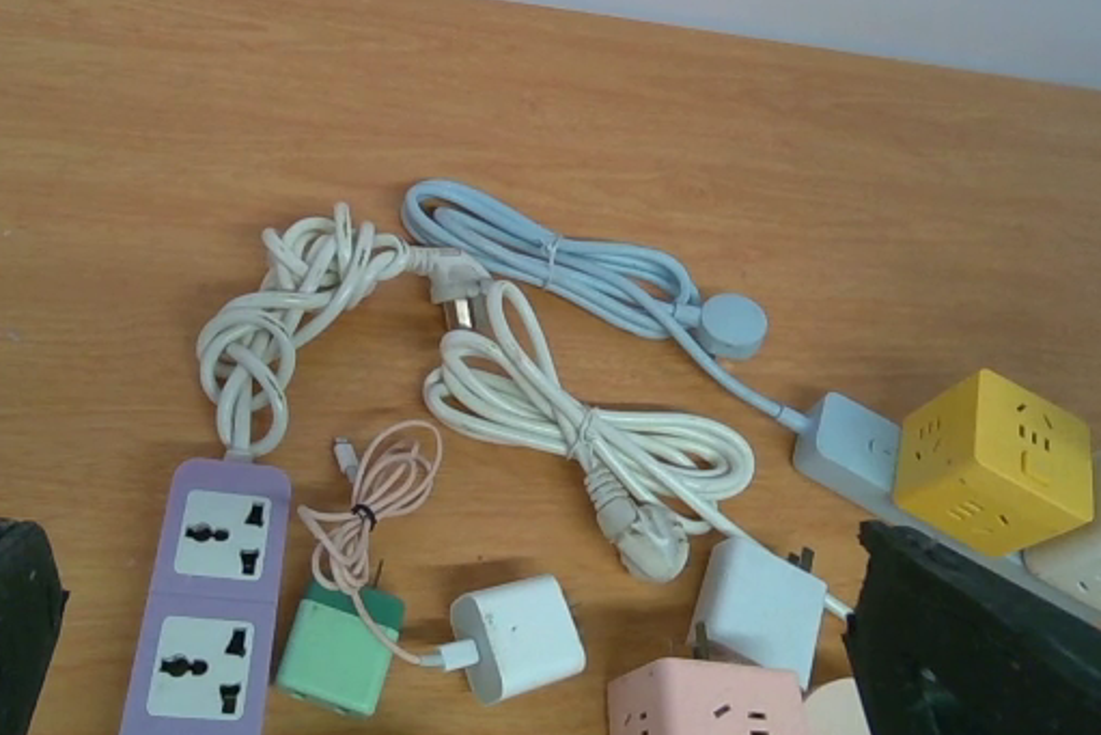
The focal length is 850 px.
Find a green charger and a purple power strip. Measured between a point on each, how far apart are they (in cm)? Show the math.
Green charger: pixel (332, 667), depth ≈ 32.1 cm
Purple power strip: pixel (199, 680), depth ≈ 30.4 cm
Offset across the image ≈ 4.6 cm
Depth offset = 32.1 - 30.4 = 1.7 cm
Distance = sqrt(offset across the image^2 + depth offset^2) = sqrt(4.6^2 + 1.7^2) = 4.9 cm
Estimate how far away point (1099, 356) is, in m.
0.569
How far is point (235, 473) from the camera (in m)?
0.351
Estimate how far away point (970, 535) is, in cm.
41.5
